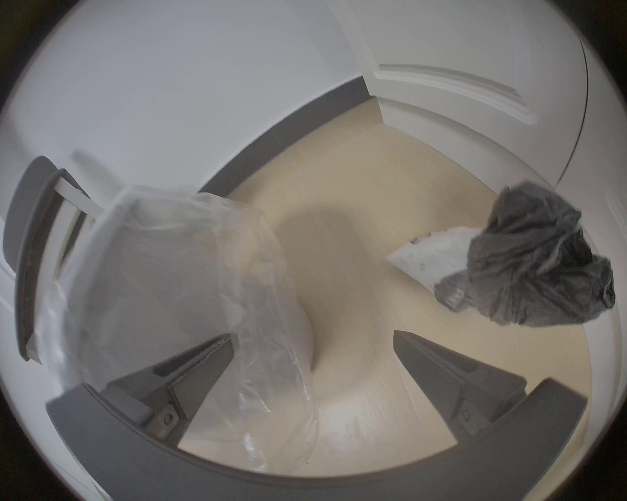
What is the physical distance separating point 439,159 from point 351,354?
14.25 inches

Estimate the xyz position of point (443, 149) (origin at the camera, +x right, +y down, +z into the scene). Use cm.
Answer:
(24.4, -18.8, 23.6)

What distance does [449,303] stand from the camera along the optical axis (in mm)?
136

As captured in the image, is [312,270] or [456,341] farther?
[312,270]

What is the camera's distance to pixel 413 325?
6.93 inches

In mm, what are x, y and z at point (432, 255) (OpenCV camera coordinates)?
(115, 5, 142)

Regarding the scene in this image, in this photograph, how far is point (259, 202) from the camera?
0.442 m

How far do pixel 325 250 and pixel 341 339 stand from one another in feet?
0.455

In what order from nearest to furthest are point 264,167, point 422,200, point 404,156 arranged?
point 422,200
point 404,156
point 264,167

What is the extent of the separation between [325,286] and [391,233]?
0.422ft

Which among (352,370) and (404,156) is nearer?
(352,370)

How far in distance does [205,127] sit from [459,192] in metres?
0.637

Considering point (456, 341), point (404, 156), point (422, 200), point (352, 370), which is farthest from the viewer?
point (404, 156)

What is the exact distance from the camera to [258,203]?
44.2 centimetres

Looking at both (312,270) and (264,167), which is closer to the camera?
(312,270)

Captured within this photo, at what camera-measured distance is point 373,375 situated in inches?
6.73

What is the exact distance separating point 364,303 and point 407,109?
0.379m

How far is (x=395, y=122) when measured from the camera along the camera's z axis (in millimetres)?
318

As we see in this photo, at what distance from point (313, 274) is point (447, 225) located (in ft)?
0.716

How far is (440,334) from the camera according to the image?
0.511 feet

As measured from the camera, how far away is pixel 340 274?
24.9 cm

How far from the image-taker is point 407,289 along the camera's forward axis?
197 mm

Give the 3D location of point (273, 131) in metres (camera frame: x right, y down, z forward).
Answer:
(-0.126, -0.374, 0.454)
